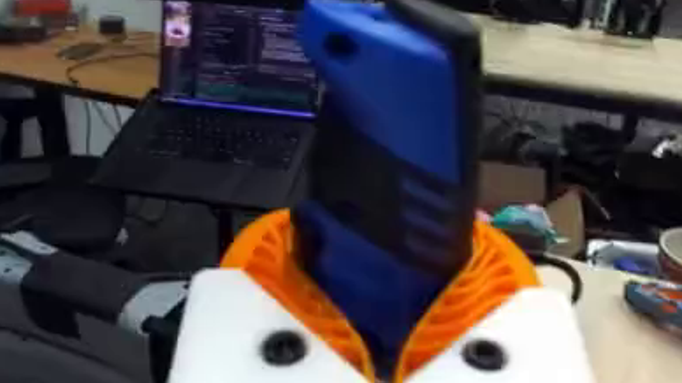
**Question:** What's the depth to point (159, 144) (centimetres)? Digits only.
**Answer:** 114

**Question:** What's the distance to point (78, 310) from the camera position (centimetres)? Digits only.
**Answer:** 45

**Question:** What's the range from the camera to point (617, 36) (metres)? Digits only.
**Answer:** 2.67

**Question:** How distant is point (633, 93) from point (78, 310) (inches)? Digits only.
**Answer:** 76

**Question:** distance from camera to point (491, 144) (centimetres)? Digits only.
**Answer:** 260

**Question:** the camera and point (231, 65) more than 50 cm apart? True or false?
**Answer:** true

